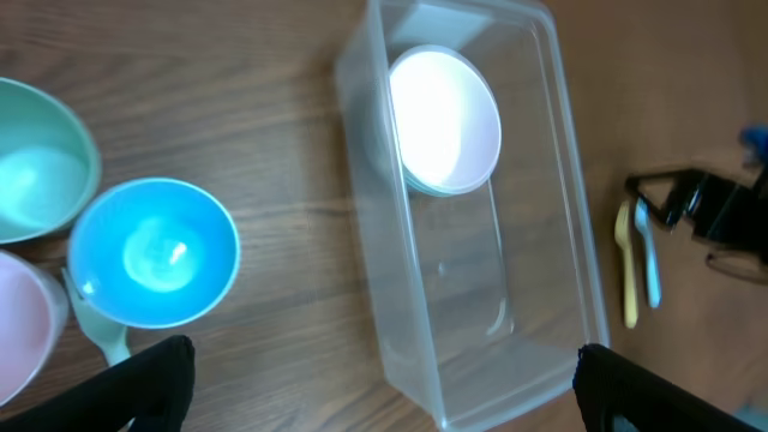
Operator: how far away is the teal cup from the gripper's fingertips in x, y and z? use mm and camera axes x right, y down, z forward, measuring from the fingertips.
Robot: (-213, -75, 151)
